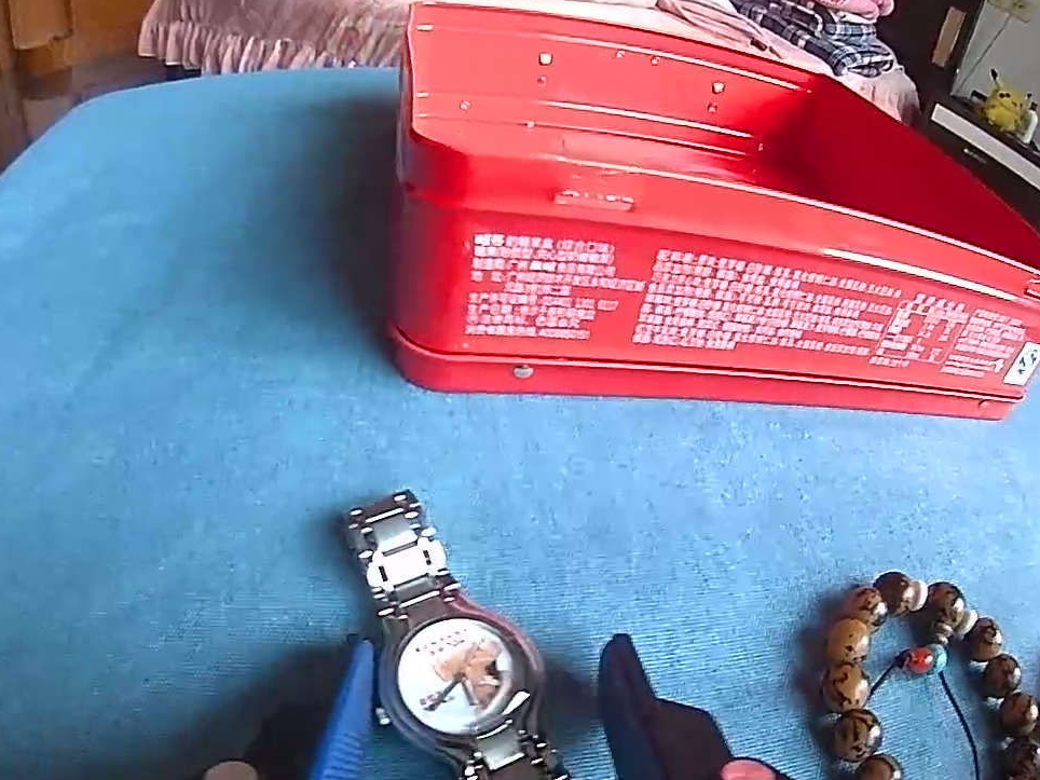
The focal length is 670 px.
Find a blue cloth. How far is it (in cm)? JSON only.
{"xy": [33, 552], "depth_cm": 12.7}
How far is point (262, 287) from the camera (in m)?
0.20
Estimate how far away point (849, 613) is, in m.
0.14
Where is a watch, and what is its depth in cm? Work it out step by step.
Pixel: (460, 673)
Endpoints: (426, 749), (540, 659)
Apparent size = √((540 − 426)² + (749 − 659)²) = 145 px
True size ≈ 2.6 cm
Depth = focal length × true size ÷ apparent size = 670 × 2.6 ÷ 145 = 12.0 cm
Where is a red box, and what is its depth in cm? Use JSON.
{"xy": [627, 211], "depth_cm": 13.7}
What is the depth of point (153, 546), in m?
0.13
